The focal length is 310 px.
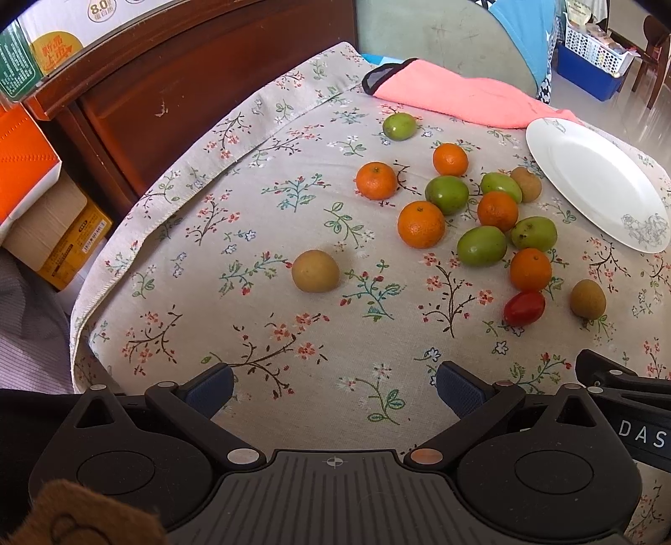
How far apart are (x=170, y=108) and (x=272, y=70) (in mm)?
149

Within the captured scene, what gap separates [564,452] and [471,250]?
6.26 inches

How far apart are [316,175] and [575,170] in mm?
277

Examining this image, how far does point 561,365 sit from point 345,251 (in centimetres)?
17.4

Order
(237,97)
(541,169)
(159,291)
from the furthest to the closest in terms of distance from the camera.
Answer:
(237,97)
(541,169)
(159,291)

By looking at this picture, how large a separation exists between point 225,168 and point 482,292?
257 mm

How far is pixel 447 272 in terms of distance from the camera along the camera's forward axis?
20.8cm

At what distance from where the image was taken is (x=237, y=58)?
0.269 meters

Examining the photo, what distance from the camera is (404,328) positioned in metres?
0.192

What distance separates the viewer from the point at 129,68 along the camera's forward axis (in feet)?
0.579

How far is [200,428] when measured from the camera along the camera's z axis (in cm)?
7.0

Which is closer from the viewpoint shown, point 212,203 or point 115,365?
point 115,365

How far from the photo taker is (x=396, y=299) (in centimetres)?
20.2

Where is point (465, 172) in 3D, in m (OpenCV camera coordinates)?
(0.117, -0.108, 0.254)

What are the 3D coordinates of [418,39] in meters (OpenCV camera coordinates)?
(0.136, -0.416, 0.384)

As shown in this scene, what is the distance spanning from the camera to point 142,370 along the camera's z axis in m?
0.187

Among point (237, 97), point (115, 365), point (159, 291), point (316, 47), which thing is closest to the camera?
point (115, 365)

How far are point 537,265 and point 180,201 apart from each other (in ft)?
0.946

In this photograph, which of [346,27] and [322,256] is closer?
[322,256]

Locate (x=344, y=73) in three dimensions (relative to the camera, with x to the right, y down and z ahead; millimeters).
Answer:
(12, -314, 374)

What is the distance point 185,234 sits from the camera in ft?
0.835

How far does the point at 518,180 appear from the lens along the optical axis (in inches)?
8.61

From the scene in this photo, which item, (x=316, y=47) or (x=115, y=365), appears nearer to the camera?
(x=115, y=365)
